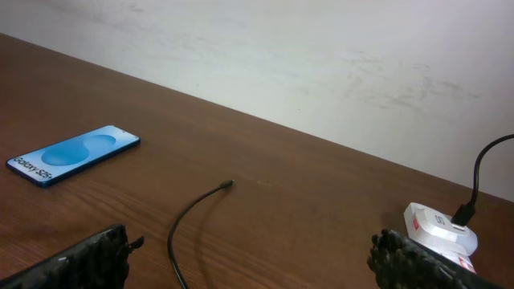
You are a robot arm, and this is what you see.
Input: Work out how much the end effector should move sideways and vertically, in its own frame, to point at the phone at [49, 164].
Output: It's 274mm left and 97mm down.
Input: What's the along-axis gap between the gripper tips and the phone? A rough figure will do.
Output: 226mm ahead.
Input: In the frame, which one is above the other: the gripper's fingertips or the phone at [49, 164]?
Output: In the frame, the phone at [49, 164] is above the gripper's fingertips.
